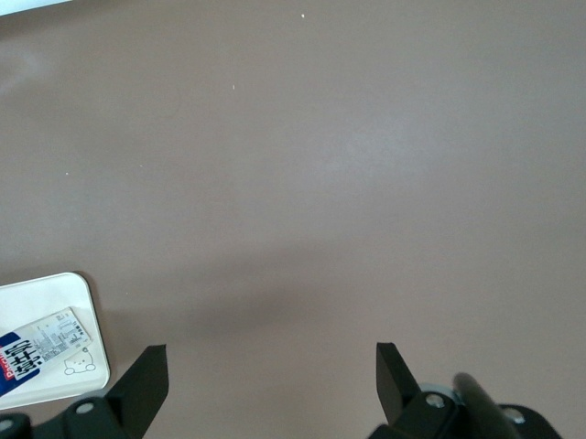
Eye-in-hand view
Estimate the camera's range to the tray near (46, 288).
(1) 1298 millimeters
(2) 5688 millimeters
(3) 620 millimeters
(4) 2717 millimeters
(3)
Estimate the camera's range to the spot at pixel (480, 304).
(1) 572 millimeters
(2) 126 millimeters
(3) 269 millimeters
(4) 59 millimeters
(1)
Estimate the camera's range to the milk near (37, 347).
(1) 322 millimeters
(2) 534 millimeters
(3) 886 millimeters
(2)
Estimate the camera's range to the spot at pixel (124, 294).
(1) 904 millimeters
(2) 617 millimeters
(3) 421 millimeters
(2)
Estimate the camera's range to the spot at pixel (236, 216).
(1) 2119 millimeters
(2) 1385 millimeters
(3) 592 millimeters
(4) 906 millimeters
(3)
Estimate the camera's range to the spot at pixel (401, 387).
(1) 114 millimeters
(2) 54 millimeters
(1)
